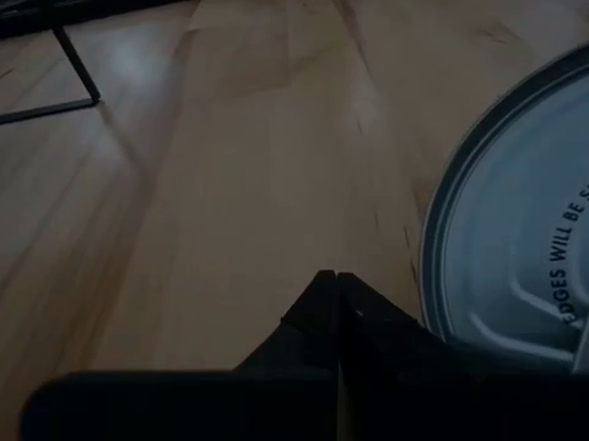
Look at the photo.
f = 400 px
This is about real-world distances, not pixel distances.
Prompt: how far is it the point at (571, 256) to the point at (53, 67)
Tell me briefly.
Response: roughly 40 cm

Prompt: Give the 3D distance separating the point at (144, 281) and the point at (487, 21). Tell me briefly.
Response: Around 26 cm, point to point.

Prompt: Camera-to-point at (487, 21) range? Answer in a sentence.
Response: That's 26 cm.

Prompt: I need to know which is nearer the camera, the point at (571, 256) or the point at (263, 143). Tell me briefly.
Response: Looks like the point at (571, 256).

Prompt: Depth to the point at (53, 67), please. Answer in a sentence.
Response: The camera is 35 cm from the point at (53, 67).

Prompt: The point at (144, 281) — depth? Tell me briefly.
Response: About 14 cm.

